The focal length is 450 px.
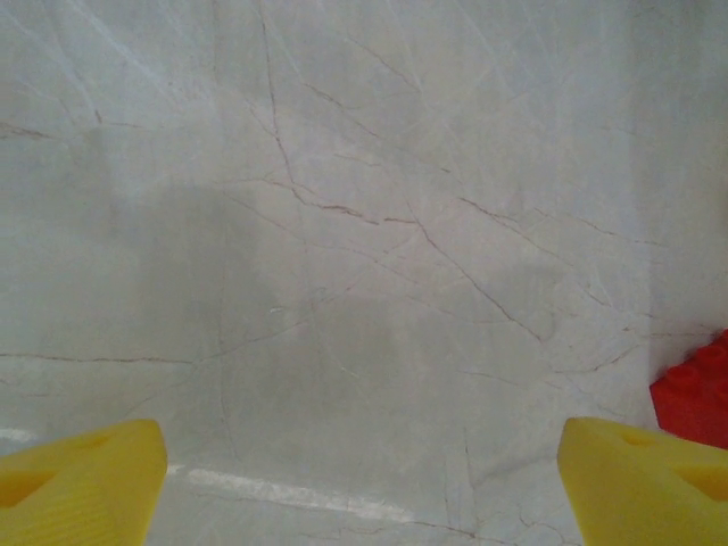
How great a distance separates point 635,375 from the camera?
0.162m

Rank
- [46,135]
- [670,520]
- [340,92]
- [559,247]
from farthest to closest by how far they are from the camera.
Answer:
1. [559,247]
2. [340,92]
3. [46,135]
4. [670,520]

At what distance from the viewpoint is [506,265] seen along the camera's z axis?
0.139 meters

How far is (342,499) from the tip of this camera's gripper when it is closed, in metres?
0.046

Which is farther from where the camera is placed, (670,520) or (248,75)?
(248,75)

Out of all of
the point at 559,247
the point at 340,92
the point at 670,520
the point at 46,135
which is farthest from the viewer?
the point at 559,247

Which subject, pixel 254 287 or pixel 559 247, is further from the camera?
pixel 559 247

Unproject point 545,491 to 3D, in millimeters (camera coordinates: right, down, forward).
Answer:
(65, 75, 153)

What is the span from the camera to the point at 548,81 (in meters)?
0.138

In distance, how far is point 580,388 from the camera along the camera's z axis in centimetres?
15.4

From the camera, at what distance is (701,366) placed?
16.1 cm

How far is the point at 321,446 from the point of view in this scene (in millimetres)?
124

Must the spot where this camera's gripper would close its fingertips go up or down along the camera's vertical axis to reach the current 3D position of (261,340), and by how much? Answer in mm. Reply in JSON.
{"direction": "up", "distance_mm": 18}

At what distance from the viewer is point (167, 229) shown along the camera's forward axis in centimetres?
10.5

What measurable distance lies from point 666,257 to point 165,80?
173 mm

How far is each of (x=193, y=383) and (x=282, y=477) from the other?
3.6cm

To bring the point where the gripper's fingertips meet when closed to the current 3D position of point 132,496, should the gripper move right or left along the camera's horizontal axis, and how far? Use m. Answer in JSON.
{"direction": "left", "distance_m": 0.042}

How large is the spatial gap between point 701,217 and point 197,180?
0.178 m

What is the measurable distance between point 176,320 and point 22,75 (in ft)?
0.201

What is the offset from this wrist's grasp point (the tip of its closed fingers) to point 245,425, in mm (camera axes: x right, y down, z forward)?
(-30, 4, 23)

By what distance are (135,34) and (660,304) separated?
0.185 meters

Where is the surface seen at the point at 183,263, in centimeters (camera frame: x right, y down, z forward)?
(-4.2, -0.3, 10.7)

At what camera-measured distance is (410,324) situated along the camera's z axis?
12.9 cm

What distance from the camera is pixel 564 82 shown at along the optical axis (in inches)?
5.50

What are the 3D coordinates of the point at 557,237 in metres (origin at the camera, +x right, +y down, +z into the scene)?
(0.065, -0.012, 0.144)

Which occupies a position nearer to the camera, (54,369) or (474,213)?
(54,369)

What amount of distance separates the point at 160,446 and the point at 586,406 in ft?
0.450
